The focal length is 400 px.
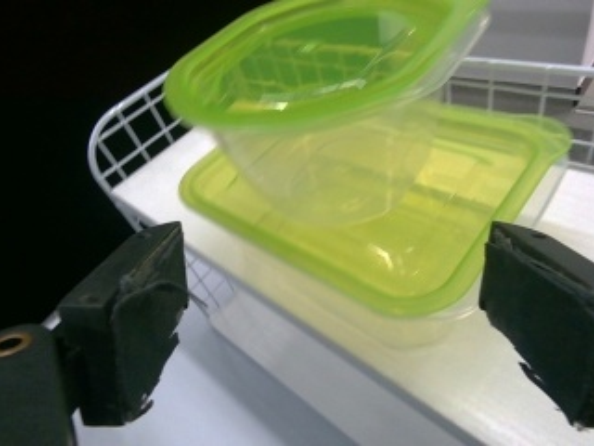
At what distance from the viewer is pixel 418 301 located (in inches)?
4.87

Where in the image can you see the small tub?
(325,103)

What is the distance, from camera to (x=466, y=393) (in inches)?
5.85

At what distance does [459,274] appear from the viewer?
0.127 m

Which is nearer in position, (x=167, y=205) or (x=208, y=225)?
(x=208, y=225)

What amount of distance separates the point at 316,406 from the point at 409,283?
253 millimetres

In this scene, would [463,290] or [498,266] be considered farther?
[463,290]

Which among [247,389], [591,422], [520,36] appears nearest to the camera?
[591,422]

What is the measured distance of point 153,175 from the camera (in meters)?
0.321

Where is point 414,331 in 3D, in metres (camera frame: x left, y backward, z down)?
(-0.050, -0.170, 0.046)

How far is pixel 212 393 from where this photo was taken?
0.398 metres

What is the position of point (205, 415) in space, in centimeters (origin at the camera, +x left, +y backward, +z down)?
(8.7, -38.4, 18.3)

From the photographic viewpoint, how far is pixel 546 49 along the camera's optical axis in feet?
4.589

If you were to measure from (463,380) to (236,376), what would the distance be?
0.294 m

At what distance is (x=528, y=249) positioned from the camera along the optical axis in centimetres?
8.2

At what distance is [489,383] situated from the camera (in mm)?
149

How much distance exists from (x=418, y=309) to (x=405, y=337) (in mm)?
53

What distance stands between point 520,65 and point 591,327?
0.174 metres
